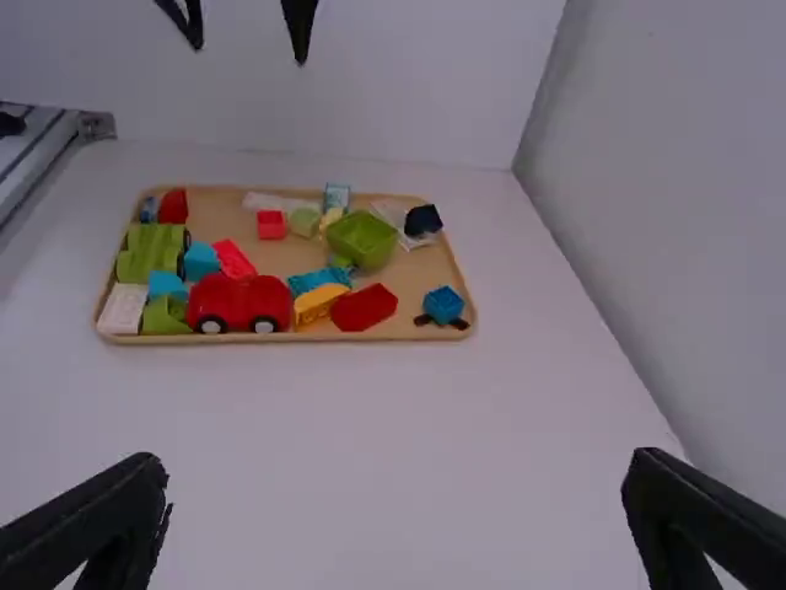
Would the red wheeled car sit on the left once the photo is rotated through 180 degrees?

no

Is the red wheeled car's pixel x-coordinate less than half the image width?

yes

